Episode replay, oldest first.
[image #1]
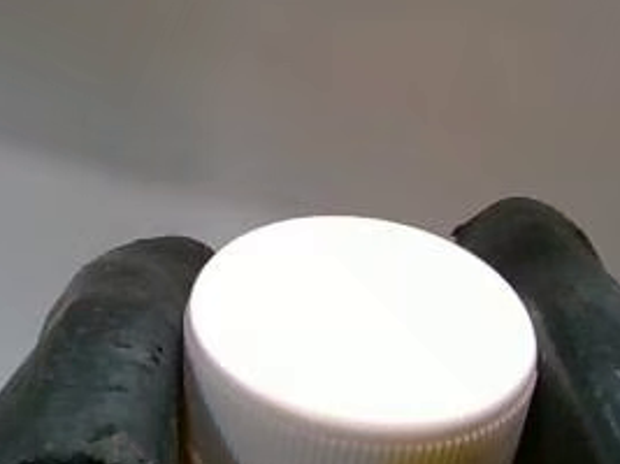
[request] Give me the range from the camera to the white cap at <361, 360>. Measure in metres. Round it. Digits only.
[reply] 0.07
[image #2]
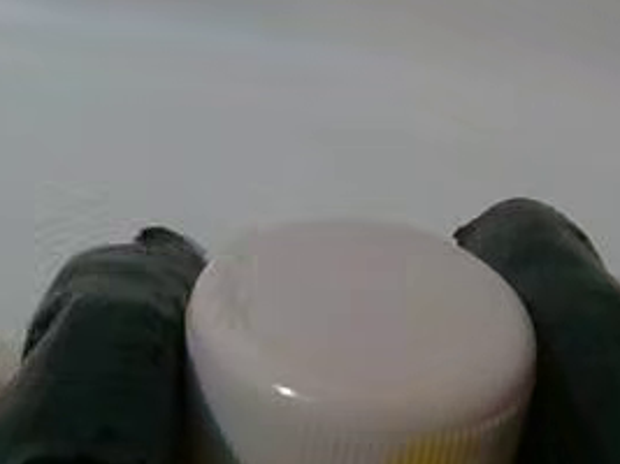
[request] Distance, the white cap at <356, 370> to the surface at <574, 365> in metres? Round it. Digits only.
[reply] 0.02
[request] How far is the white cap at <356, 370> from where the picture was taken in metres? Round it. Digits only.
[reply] 0.07
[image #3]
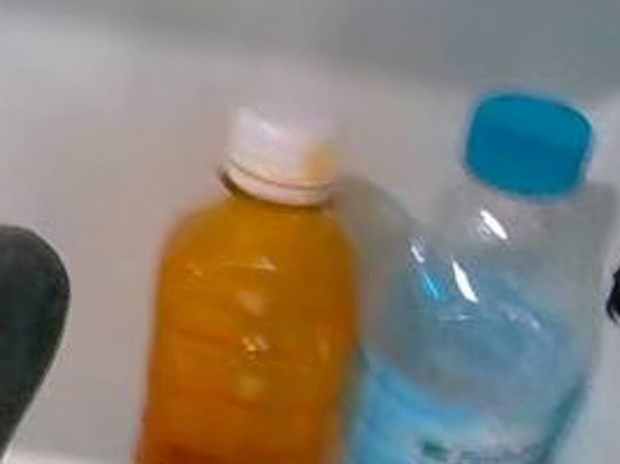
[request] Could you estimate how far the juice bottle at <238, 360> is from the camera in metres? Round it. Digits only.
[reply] 0.24
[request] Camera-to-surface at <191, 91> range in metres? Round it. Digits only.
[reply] 0.26
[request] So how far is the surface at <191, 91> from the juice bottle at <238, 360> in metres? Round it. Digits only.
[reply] 0.08
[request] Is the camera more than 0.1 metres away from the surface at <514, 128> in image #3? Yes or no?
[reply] yes
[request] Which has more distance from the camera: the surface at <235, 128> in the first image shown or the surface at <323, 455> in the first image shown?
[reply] surface at <235, 128> in the first image shown
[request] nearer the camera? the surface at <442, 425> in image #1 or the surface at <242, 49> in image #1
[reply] surface at <442, 425> in image #1
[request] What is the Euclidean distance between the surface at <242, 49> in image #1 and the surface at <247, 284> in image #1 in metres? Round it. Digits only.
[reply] 0.11
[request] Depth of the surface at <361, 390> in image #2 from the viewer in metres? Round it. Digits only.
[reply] 0.07
